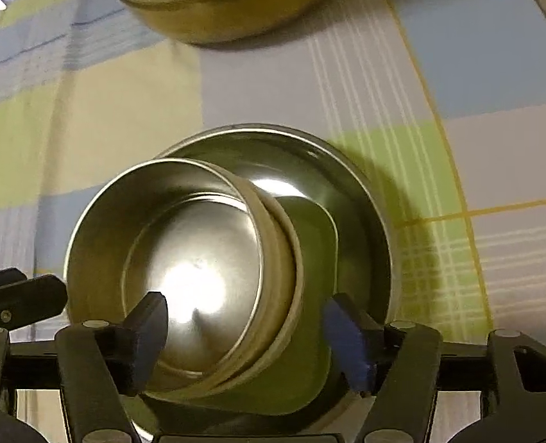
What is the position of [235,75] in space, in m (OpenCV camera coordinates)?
(-0.031, -0.123, 0.390)

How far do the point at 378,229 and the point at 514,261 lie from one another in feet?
0.300

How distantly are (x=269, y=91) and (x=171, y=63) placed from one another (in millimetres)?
111

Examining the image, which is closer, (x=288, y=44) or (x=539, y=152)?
(x=539, y=152)

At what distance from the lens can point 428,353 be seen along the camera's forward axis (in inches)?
3.44

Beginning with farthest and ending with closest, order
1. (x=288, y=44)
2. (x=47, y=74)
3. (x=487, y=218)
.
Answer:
(x=47, y=74) > (x=288, y=44) > (x=487, y=218)

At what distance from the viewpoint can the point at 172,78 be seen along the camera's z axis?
41.2cm

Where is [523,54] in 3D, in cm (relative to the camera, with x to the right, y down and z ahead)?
(19.2, -12.2, 31.2)

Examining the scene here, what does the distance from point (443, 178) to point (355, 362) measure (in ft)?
0.742

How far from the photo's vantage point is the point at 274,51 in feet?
1.268

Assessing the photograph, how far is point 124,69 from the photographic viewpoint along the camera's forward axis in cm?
43.9

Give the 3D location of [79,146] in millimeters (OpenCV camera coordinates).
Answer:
(-181, -69, 420)

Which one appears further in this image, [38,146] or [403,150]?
[38,146]

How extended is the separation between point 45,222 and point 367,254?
0.289 metres

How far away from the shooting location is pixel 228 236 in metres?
0.235

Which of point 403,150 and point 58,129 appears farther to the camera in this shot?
point 58,129

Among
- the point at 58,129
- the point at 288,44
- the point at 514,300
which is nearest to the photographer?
the point at 514,300

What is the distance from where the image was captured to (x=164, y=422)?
0.278 metres

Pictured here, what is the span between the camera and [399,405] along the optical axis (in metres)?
0.070

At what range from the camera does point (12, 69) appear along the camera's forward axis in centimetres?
51.1

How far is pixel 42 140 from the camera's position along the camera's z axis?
0.441 meters

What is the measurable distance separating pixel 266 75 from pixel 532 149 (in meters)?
0.216

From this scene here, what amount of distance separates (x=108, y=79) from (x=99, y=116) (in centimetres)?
4.4
